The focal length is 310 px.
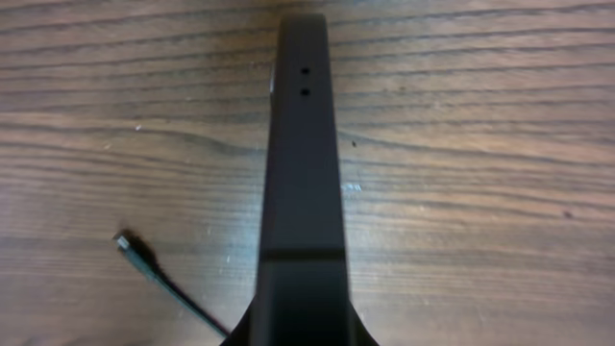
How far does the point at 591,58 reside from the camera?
0.420ft

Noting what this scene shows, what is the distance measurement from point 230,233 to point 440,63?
0.438ft

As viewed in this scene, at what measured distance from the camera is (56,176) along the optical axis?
6.15 inches

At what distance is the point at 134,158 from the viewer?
15.1cm

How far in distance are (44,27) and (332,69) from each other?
0.116 meters

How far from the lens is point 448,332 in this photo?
0.710 feet

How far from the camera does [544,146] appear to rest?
0.147m

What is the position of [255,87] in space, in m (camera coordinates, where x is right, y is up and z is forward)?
(-0.023, 0.037, 0.135)

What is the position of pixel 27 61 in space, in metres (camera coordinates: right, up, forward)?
(-0.117, 0.047, 0.129)

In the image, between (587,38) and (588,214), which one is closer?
(587,38)

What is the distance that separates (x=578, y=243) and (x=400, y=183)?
116 millimetres

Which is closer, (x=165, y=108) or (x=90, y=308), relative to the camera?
(x=165, y=108)

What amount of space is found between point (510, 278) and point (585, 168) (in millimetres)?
78

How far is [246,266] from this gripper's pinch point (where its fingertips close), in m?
0.100

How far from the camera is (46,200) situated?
163 millimetres

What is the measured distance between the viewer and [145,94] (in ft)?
0.446

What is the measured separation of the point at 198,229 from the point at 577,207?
0.204 metres

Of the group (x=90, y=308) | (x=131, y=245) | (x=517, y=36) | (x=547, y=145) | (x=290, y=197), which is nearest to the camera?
(x=290, y=197)

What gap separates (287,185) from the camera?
6.1 centimetres

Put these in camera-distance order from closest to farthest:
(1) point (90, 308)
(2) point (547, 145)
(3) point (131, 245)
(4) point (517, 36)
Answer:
1. (4) point (517, 36)
2. (2) point (547, 145)
3. (3) point (131, 245)
4. (1) point (90, 308)

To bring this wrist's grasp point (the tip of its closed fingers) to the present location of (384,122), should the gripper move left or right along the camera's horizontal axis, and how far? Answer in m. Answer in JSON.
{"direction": "right", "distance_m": 0.036}

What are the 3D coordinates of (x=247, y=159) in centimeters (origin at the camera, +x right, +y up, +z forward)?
(-2.9, 0.7, 15.1)

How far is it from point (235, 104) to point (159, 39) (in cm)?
3.9

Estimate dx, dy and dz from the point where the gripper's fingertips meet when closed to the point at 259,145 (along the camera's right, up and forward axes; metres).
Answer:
(-0.022, 0.047, 0.053)

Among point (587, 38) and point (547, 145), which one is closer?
point (587, 38)

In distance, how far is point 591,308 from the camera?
20.4cm

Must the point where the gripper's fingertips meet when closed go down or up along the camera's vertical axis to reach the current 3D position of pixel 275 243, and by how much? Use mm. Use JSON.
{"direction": "up", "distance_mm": 21}
